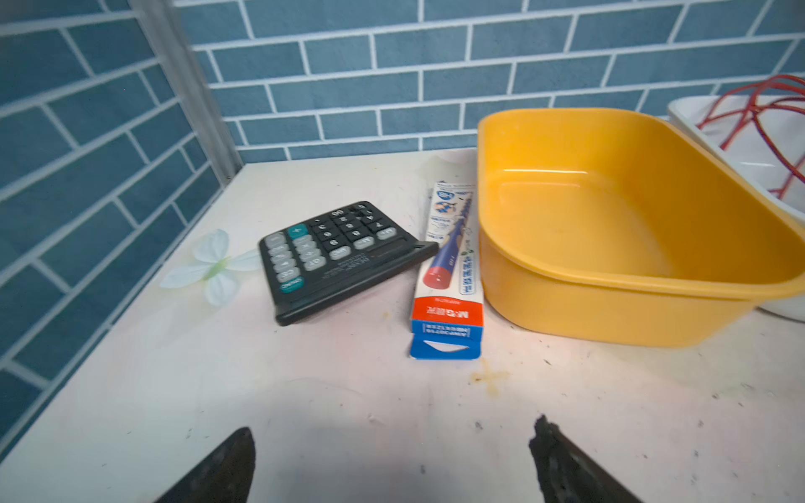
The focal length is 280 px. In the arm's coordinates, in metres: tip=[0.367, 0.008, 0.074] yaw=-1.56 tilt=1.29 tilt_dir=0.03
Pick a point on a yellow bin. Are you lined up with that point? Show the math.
Yellow bin: pixel (635, 247)
Going straight down, the gripper lands at: (395, 492)
Offset right in the picture ≈ 0.206 m
Offset up in the picture ≈ 0.152 m
Picture right, in the arm's axes = (cos(yaw), sin(yaw)) = (cos(-1.56), sin(-1.56)) = (0.011, -1.000)
Picture up, in the arm's axes = (-sin(yaw), cos(yaw)) = (1.000, 0.011)
Move = offset right × picture right + offset up × picture up = 0.206 × (0.011, -1.000) + 0.152 × (1.000, 0.011) = (0.154, -0.204) m
New position = tip + move = (0.367, 0.008) + (0.154, -0.204) = (0.521, -0.196) m
Distance to move = √(0.154² + (-0.204)²) = 0.256 m
Lined up (within 0.02 m)? 0.256 ≥ 0.02, so no
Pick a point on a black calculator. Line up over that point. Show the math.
Black calculator: pixel (328, 257)
Going straight down, the gripper lands at: (395, 492)
Offset right in the picture ≈ -0.051 m
Offset up in the picture ≈ 0.145 m
Picture right, in the arm's axes = (cos(yaw), sin(yaw)) = (cos(-1.56), sin(-1.56)) = (0.011, -1.000)
Picture up, in the arm's axes = (-sin(yaw), cos(yaw)) = (1.000, 0.011)
Move = offset right × picture right + offset up × picture up = -0.051 × (0.011, -1.000) + 0.145 × (1.000, 0.011) = (0.144, 0.053) m
New position = tip + move = (0.367, 0.008) + (0.144, 0.053) = (0.511, 0.061) m
Distance to move = √(0.144² + 0.053²) = 0.153 m
Lined up already (within 0.02 m)? 0.153 ≥ 0.02, so no
